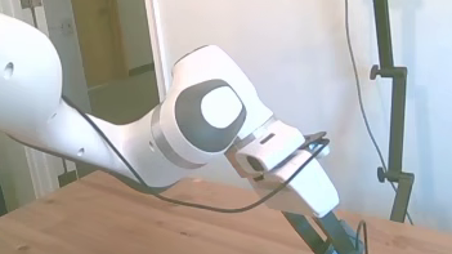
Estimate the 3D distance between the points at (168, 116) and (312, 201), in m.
0.195
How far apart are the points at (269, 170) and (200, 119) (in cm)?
11.6
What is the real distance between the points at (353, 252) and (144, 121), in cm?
31.2
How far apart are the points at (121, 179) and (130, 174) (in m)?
0.019
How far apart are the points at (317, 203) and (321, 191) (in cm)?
1.4
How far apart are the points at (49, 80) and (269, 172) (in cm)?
28.8
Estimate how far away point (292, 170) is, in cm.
59.5
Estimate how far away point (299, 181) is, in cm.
59.1
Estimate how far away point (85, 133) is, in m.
0.609
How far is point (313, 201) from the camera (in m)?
0.587
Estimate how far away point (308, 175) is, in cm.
59.3
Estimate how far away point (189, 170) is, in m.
0.621
